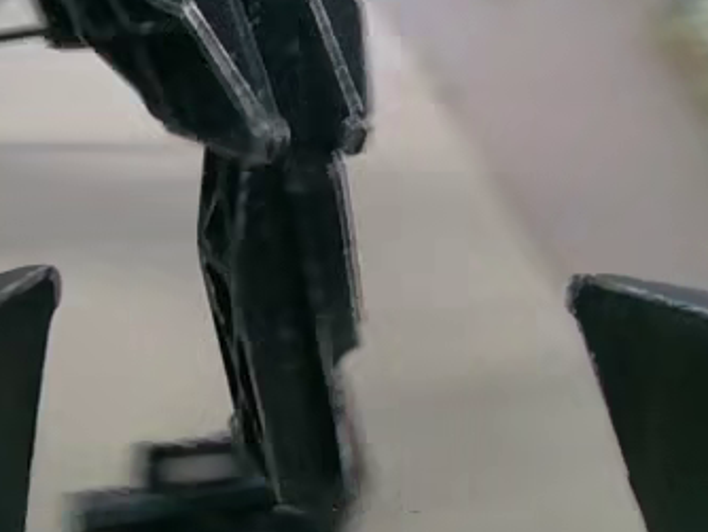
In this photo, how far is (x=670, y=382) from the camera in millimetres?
88

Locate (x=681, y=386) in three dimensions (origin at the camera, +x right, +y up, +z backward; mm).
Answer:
(32, -12, -86)

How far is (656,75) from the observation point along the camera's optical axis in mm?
508

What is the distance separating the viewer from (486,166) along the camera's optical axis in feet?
1.391

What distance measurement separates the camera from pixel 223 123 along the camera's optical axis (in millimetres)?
96

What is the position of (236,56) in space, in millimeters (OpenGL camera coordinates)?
(-14, 25, -97)

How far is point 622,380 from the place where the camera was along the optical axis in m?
0.098

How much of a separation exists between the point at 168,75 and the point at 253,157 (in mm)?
20

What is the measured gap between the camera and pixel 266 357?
4.48 inches

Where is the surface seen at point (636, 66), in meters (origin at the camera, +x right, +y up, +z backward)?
(0.172, 0.122, -0.511)

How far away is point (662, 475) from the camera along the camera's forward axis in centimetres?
9.0

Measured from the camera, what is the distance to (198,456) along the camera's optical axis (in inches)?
8.86

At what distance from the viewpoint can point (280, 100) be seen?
0.107 m
